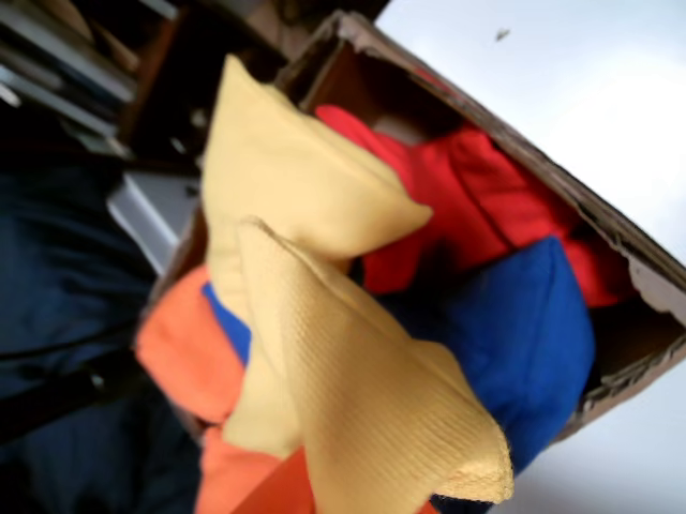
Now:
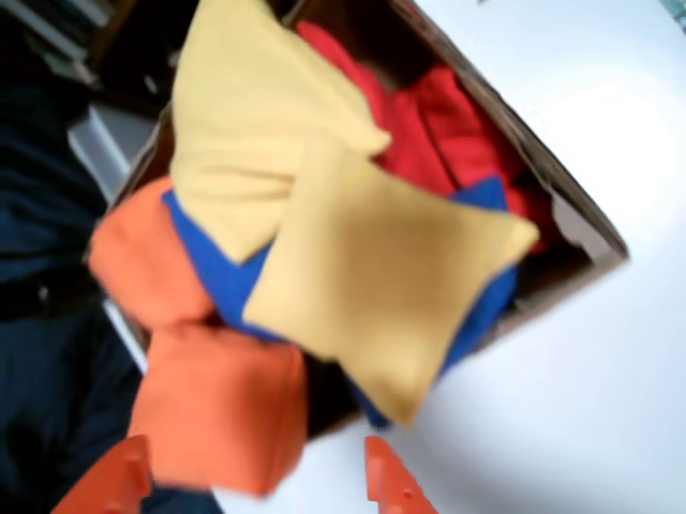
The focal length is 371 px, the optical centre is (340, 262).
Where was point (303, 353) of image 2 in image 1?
hidden
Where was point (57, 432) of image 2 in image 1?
[122, 500]
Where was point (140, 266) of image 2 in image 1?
[187, 362]
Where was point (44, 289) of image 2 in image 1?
[99, 378]
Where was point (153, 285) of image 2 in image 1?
[201, 381]
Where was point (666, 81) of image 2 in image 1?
out of view
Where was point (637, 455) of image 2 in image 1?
out of view
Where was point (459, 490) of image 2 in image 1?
out of view
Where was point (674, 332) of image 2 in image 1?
out of view
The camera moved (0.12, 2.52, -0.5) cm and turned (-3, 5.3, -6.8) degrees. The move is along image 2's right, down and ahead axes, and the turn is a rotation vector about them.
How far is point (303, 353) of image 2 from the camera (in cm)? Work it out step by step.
Same point in image 1: hidden, so can't triangulate
Depth ≈ 15.1 cm
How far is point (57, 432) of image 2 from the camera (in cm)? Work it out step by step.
Same point in image 1: (122, 500)
Lens distortion: small
Without the rotation = (122, 500) rotated by (3, -5.3, 6.8) degrees = (54, 458)
Parallax in y = 458 - 432 = 26 px
Pixels from centre = 458 - 262 = 196 px
Depth = (focal length · move down - pixels from centre · move ahead) / parallax = (371 · 2.52 - 196 · (-0.5)) / 26 = (934.92 - (-98)) / 26 = 1032.92 / 26 = 39.7 cm
